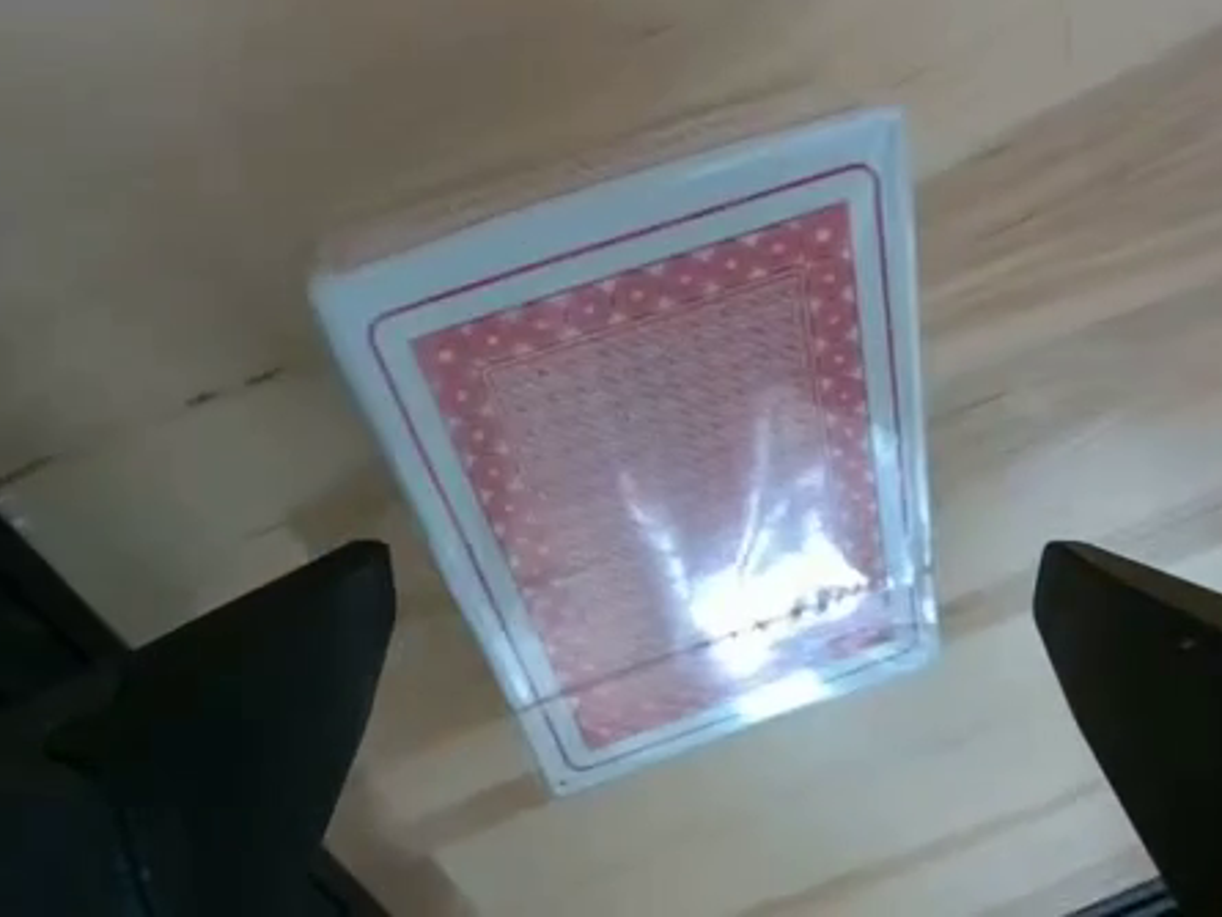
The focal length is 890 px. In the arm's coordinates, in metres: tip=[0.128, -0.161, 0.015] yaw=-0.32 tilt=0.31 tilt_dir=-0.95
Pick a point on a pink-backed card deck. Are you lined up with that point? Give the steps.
Pink-backed card deck: pixel (652, 437)
Going straight down, the gripper lands at: (662, 466)
Error right in the picture ~ -0.002 m
Error up in the picture ~ 0.005 m
Picture right, in the arm's axes = (cos(yaw), sin(yaw)) = (cos(-0.32), sin(-0.32)) = (0.949, -0.315)
Picture up, in the arm's axes = (-sin(yaw), cos(yaw)) = (0.315, 0.949)
Move = error right * picture right + error up * picture up = -0.002 * (0.949, -0.315) + 0.005 * (0.315, 0.949) = (0.000, 0.005) m
New position = tip + move = (0.128, -0.161) + (0.000, 0.005) = (0.128, -0.156) m
Distance to move = sqrt(0.000**2 + 0.005**2) = 0.005 m
Lined up (within 0.02 m)? 0.005 < 0.02, so yes
